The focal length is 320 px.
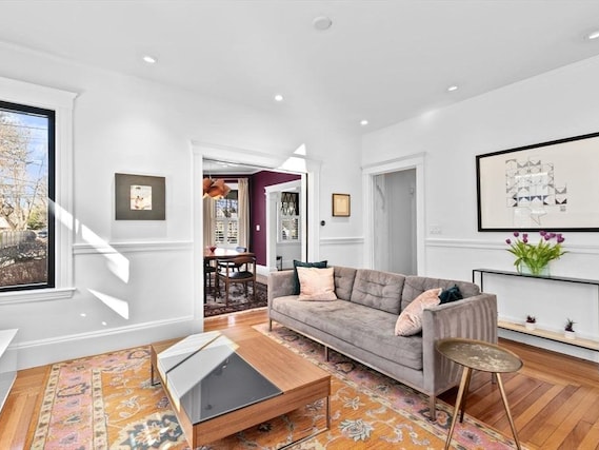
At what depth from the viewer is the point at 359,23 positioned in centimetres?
253

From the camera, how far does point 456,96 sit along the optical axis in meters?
3.91

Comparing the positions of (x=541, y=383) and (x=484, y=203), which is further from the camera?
(x=484, y=203)

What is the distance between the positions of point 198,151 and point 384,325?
111 inches

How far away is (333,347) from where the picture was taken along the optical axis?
2886 millimetres

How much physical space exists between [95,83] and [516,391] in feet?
15.2

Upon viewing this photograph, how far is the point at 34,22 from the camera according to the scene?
248cm

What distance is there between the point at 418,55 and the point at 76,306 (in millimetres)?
4052

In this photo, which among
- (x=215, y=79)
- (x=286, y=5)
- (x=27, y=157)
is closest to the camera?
(x=286, y=5)

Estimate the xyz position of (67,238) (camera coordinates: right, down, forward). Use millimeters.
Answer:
(-2208, 130, 2996)

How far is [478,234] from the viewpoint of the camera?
3.92 metres

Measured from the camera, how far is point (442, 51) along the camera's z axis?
2.93 meters

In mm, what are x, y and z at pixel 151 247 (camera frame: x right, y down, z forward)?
(-1629, 243, 3462)

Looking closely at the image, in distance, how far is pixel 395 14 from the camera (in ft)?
7.94

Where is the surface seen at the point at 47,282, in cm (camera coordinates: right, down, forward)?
(-237, 55, 296)

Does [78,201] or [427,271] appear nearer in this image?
[78,201]

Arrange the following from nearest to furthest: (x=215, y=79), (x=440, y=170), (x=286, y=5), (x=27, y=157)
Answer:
1. (x=286, y=5)
2. (x=27, y=157)
3. (x=215, y=79)
4. (x=440, y=170)

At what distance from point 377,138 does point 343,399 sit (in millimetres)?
4027

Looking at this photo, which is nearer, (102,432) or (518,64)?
(102,432)

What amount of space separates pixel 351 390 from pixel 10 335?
2.66 m

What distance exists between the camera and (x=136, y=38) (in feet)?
8.87

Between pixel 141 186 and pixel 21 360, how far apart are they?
190cm

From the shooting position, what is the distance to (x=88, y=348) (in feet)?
10.1
